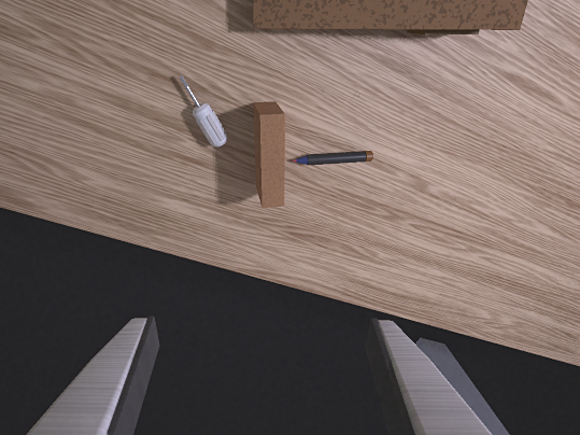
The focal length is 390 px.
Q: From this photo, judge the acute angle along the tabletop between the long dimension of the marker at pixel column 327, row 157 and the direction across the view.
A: 1 degree
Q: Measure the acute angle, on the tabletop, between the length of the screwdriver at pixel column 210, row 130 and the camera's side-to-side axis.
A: 64 degrees
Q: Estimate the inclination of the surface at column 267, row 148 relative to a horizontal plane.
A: 0 degrees
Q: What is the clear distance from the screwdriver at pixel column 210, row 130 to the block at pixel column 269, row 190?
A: 0.028 m
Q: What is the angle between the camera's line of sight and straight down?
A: 31 degrees
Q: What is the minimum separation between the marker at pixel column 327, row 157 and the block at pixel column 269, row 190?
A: 0.017 m
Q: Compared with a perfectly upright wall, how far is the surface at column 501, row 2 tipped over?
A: 77 degrees
